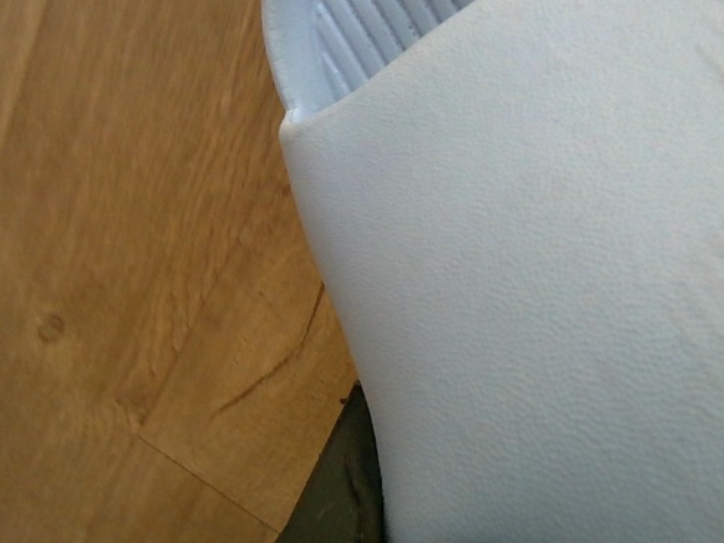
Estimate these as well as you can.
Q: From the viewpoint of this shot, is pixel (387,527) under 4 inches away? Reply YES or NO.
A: YES
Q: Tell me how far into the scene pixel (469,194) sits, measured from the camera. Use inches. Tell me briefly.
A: 2.5 inches or so.
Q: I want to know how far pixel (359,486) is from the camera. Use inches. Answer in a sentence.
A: It's 2.7 inches away.
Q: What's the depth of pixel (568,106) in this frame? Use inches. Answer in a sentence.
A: It's roughly 2.4 inches from the lens.
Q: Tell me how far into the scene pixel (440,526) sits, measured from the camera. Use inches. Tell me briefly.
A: Depth: 2.5 inches.
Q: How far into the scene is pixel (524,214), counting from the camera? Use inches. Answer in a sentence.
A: I'd say 2.4 inches.
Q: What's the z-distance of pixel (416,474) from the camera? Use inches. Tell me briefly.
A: Estimated at 2.7 inches.
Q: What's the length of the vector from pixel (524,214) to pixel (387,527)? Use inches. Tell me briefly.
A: Somewhere around 1.5 inches.
